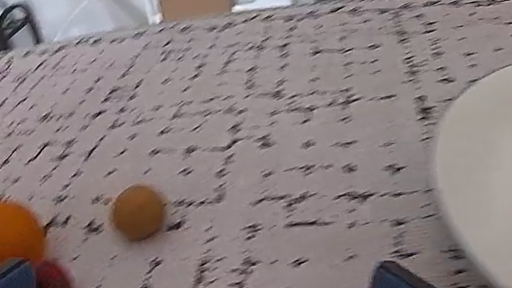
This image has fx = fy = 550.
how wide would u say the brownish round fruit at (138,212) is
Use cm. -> 2.7 cm
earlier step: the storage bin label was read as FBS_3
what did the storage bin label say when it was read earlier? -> it said FBS_3
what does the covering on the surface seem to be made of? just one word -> fabric
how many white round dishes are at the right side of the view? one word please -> one
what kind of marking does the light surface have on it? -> broken dark dashes and lines
